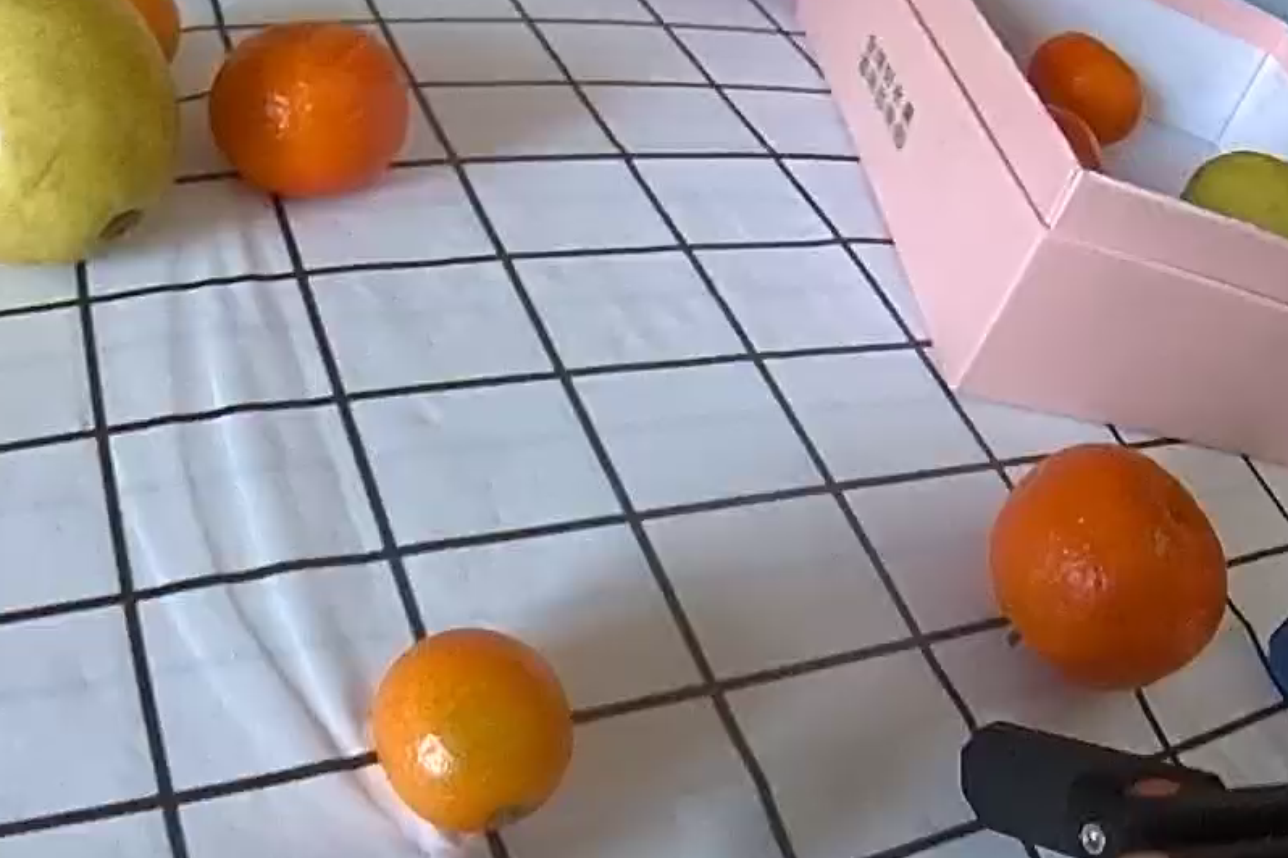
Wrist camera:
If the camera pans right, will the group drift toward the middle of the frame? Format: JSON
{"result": "no"}
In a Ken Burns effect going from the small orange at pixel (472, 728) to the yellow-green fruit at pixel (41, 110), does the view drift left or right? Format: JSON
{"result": "left"}
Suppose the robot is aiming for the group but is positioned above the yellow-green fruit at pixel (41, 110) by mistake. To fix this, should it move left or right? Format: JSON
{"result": "right"}
